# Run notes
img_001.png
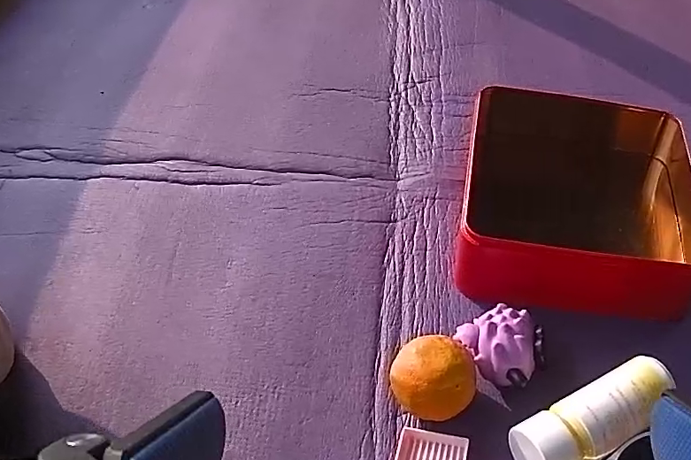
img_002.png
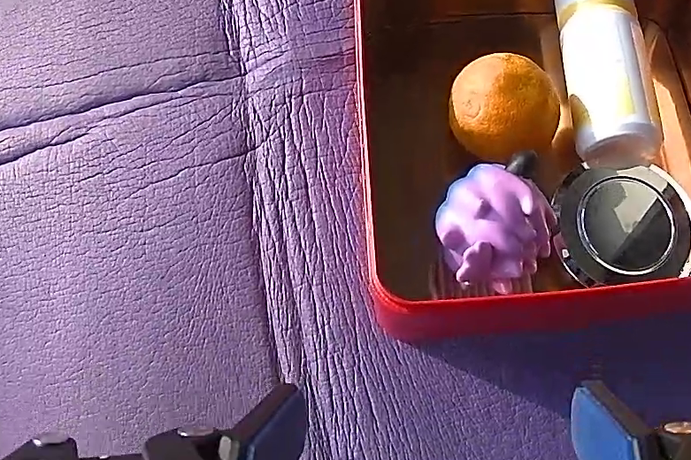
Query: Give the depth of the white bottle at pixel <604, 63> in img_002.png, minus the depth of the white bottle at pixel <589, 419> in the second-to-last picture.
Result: -2.5 inches
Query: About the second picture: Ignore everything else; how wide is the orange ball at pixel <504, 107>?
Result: 2.1 inches
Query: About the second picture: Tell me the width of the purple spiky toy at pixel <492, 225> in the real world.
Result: 2.0 inches
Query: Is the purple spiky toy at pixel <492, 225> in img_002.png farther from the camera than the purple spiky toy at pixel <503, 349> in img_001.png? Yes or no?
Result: no
